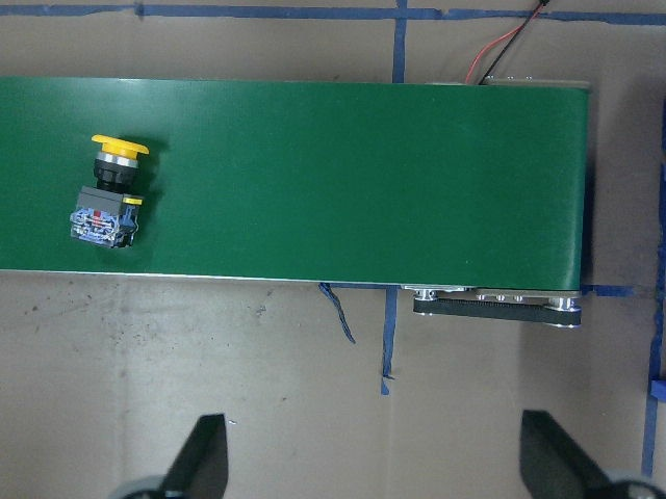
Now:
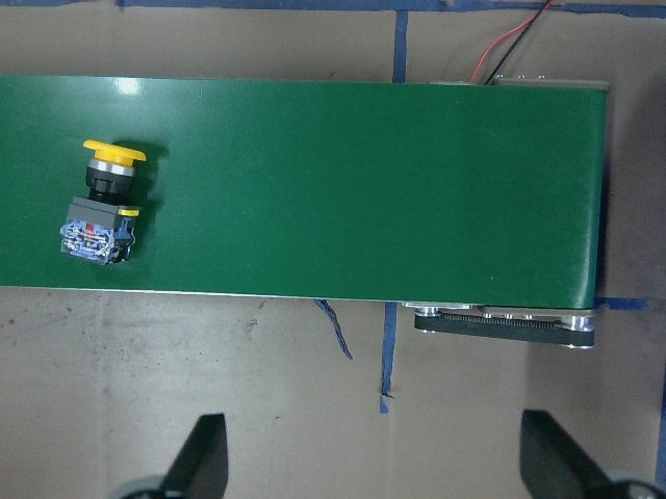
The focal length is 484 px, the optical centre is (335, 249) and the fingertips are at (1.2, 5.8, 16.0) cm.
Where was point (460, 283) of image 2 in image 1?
[454, 266]
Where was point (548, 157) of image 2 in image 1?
[536, 150]
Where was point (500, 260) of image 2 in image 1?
[491, 245]
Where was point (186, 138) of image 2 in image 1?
[185, 134]
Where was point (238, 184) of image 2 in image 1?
[234, 176]
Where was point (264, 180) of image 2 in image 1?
[258, 172]
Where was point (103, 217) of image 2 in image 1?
[109, 205]
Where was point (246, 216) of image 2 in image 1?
[241, 205]
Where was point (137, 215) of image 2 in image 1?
[140, 204]
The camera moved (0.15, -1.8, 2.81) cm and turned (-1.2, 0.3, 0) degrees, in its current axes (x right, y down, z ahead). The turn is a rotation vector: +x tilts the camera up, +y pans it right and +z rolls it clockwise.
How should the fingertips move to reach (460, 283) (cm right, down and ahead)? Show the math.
In image 1: (454, 266)
Lens distortion: small
Corrected for the turn = (454, 266) rotated by (1.2, -0.3, 0) degrees = (451, 256)
Disparity in y = 256 - 283 = -27 px
Pixels from centre = 256 - 249 = 7 px
Depth = (focal length · move down - pixels from centre · move ahead) / disparity = (484 · (-1.8) - 7 · 2.81) / (-27) = (-871.2 - 19.67) / (-27) = -890.87 / (-27) = 33.0 cm
Right of the camera = (x - centre x) · depth / focal length = (460 - 335) · 33.0 / 484 = 8.5 cm
Down from the camera = (y - centre y) · depth / focal length = (283 - 249) · 33.0 / 484 = 2.3 cm
From the fingertips = (right, down, depth) - fingertips = (8.5, 2.3, 33.0) - (1.2, 5.8, 16.0) = (7.3, -3.5, 17.0) cm
Would the fingertips close on that exact spot? no
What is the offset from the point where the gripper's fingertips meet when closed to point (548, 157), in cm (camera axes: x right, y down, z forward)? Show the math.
In image 1: (536, 150)
Lens distortion: small
Corrected for the turn = (536, 150) rotated by (1.2, -0.3, 0) degrees = (534, 140)
Disparity in y = 140 - 157 = -17 px
Pixels from centre = 140 - 249 = -109 px
Depth = (focal length · move down - pixels from centre · move ahead) / disparity = (484 · (-1.8) - (-109) · 2.81) / (-17) = (-871.2 - (-306.29)) / (-17) = -564.91 / (-17) = 33.2 cm
Right of the camera = (x - centre x) · depth / focal length = (548 - 335) · 33.2 / 484 = 14.6 cm
Down from the camera = (y - centre y) · depth / focal length = (157 - 249) · 33.2 / 484 = -6.3 cm
From the fingertips = (right, down, depth) - fingertips = (14.6, -6.3, 33.2) - (1.2, 5.8, 16.0) = (13.4, -12.1, 17.2) cm
Would the fingertips close on that exact spot? no
